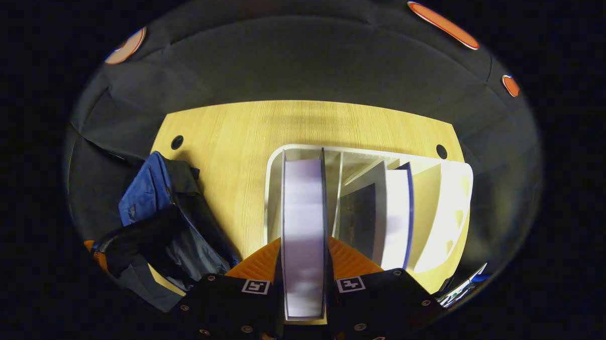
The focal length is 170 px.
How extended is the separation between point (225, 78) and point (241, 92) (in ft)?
0.253

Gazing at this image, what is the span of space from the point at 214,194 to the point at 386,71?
499 millimetres

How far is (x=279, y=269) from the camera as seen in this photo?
0.289 feet

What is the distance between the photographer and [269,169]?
20.2 cm

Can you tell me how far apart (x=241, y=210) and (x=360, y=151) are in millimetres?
292

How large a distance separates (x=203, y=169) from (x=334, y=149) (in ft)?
1.151

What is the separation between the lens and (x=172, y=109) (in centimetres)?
38.8

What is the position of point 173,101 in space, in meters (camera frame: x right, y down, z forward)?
(-0.404, -0.247, 0.339)

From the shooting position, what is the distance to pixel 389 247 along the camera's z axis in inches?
4.59

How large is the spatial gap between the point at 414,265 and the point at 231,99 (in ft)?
2.015

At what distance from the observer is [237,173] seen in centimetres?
36.7

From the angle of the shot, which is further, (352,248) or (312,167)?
(312,167)

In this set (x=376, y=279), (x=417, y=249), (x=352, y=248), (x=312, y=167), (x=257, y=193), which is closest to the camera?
(x=376, y=279)

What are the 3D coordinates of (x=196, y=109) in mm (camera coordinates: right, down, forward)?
(-353, -233, 419)

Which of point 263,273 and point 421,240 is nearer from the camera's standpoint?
point 263,273

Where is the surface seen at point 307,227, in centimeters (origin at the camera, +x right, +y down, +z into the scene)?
(0.4, 5.2, 12.1)

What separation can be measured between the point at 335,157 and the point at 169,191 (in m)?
0.303

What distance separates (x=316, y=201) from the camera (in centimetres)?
13.0

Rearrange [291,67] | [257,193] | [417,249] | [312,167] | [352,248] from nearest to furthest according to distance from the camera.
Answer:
1. [352,248]
2. [312,167]
3. [417,249]
4. [291,67]
5. [257,193]

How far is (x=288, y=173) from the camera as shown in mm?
139

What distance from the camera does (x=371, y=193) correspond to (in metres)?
0.169

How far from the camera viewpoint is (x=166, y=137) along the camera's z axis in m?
0.397

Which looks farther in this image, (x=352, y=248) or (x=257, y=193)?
(x=257, y=193)
